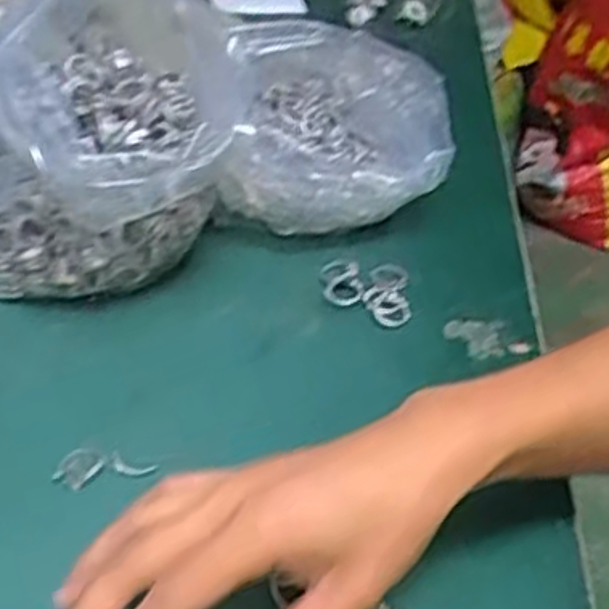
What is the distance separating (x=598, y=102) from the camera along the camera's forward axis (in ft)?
5.65

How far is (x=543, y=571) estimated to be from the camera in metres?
0.40

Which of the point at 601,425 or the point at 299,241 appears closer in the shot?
the point at 601,425

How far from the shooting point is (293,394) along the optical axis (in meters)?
0.49

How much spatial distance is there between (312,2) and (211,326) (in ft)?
1.31

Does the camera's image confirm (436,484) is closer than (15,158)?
Yes

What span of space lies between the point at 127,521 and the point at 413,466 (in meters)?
0.11

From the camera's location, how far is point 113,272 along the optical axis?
50.7 cm

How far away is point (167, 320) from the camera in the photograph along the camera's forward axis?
513 millimetres

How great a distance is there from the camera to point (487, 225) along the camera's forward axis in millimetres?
604

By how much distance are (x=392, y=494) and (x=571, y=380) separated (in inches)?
3.79

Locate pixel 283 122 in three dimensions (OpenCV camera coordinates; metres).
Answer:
(-0.013, -0.109, 0.592)

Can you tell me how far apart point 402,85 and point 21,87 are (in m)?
0.31

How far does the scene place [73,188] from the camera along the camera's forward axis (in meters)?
0.47

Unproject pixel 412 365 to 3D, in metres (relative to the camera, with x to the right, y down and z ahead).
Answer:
(0.057, 0.033, 0.494)

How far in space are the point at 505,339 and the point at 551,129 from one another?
4.700ft

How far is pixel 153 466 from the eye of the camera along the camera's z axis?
0.43 meters

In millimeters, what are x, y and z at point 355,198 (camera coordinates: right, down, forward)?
(30, -60, 560)

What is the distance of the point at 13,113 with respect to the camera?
496 millimetres

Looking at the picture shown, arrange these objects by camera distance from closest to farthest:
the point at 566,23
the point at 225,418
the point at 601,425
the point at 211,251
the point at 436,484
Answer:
1. the point at 436,484
2. the point at 601,425
3. the point at 225,418
4. the point at 211,251
5. the point at 566,23

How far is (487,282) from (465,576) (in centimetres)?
21.3

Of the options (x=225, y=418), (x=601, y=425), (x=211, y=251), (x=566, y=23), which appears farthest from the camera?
(x=566, y=23)

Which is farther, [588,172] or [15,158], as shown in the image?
[588,172]
